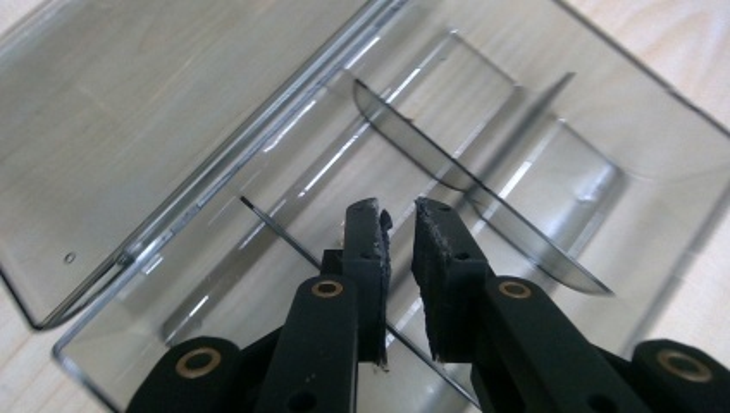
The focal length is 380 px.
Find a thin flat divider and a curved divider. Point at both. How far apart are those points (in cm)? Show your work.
Thin flat divider: pixel (276, 226), depth ≈ 14.9 cm
Curved divider: pixel (448, 164), depth ≈ 14.8 cm
Difference in the image plane ≈ 7.3 cm
Depth difference = 14.9 - 14.8 = 0.1 cm
Straight-line distance = sqrt(difference in the image plane^2 + depth difference^2) = sqrt(7.3^2 + 0.1^2) = 7.3 cm
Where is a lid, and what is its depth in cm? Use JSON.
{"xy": [129, 112], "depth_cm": 15.5}
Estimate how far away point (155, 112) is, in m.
0.156
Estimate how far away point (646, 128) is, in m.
0.149
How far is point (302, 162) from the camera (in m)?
0.155
